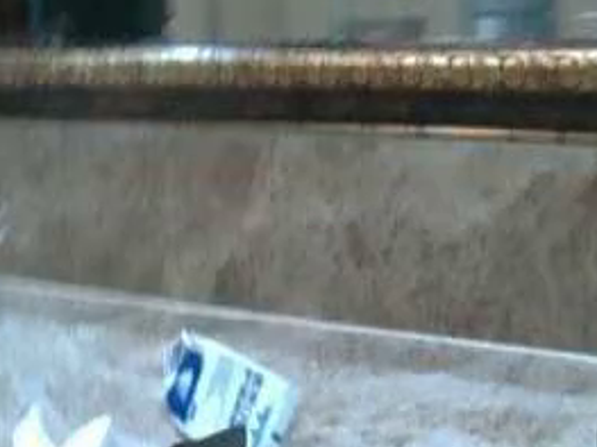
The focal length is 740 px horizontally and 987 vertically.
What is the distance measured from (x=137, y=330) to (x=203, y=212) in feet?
0.314

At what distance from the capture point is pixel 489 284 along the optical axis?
565mm

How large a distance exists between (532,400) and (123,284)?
1.305 feet

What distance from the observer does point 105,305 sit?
721 millimetres

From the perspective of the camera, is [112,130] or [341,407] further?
[112,130]

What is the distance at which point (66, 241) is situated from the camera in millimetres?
748

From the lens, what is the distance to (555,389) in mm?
511

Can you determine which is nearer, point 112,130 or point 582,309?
point 582,309

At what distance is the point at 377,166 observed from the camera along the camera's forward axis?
59.1 centimetres

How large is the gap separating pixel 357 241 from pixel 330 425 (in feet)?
0.454

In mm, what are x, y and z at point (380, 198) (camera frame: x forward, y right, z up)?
(594, 67, 15)

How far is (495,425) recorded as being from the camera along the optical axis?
19.11 inches

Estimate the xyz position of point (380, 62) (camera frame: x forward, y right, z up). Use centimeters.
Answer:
(55.9, 6.3, 9.2)

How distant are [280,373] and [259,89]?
6.90 inches

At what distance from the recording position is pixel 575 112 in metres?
0.511

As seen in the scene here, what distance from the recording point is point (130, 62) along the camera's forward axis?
0.659m

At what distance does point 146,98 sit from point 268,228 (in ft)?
0.466

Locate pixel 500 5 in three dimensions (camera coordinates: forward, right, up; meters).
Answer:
(1.301, 0.366, 0.295)

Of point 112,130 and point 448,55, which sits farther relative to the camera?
point 112,130

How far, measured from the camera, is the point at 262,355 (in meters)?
0.606

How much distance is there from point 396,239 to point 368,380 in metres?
0.091
